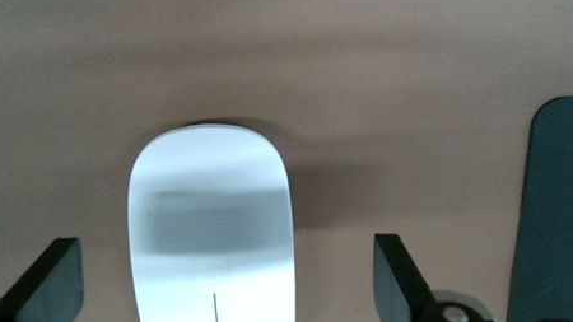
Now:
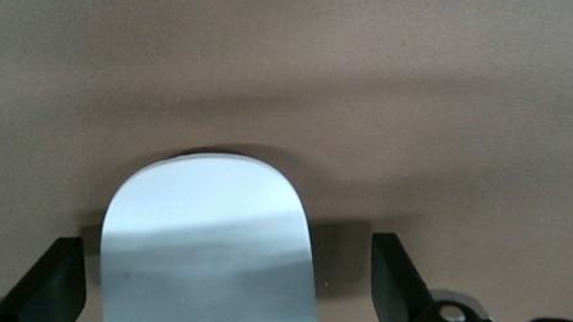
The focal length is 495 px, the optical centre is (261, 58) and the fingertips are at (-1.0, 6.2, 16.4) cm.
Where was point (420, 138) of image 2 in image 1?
[380, 105]
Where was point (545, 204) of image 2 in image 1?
[480, 167]
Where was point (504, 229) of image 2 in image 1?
[446, 186]
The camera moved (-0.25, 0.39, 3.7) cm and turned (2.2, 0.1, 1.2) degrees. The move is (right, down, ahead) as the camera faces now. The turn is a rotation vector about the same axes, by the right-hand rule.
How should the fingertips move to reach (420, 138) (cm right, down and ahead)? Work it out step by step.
Match in image 1: (380, 105)
Lens distortion: small
With the camera's turn undone = (380, 105) rotated by (-2.2, -0.1, -1.2) degrees = (381, 122)
Shift in x = 381 - 420 = -39 px
Pixels from centre = 381 - 261 = 120 px
Depth = (focal length * move right - pixels from centre * move ahead) / shift = (495 * (-0.25) - 120 * 3.7) / (-39) = (-123.75 - 444) / (-39) = -567.75 / (-39) = 14.6 cm
Right of the camera = (x - centre x) * depth / focal length = (420 - 261) * 14.6 / 495 = 4.7 cm
Down from the camera = (y - centre y) * depth / focal length = (138 - 58) * 14.6 / 495 = 2.4 cm
From the fingertips = (right, down, depth) - fingertips = (4.7, 2.4, 14.6) - (-1.0, 6.2, 16.4) = (5.7, -3.8, -1.8) cm
Would closing now pinch that exact spot? no
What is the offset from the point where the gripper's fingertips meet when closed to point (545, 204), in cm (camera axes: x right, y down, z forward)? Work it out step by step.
Match in image 1: (480, 167)
Lens distortion: small
With the camera's turn undone = (480, 167) rotated by (-2.2, -0.1, -1.2) degrees = (483, 182)
Shift in x = 483 - 545 = -62 px
Pixels from centre = 483 - 261 = 222 px
Depth = (focal length * move right - pixels from centre * move ahead) / shift = (495 * (-0.25) - 222 * 3.7) / (-62) = (-123.75 - 821.4) / (-62) = -945.15 / (-62) = 15.2 cm
Right of the camera = (x - centre x) * depth / focal length = (545 - 261) * 15.2 / 495 = 8.7 cm
Down from the camera = (y - centre y) * depth / focal length = (204 - 58) * 15.2 / 495 = 4.5 cm
From the fingertips = (right, down, depth) - fingertips = (8.7, 4.5, 15.2) - (-1.0, 6.2, 16.4) = (9.7, -1.7, -1.2) cm
Would closing now pinch that exact spot? no
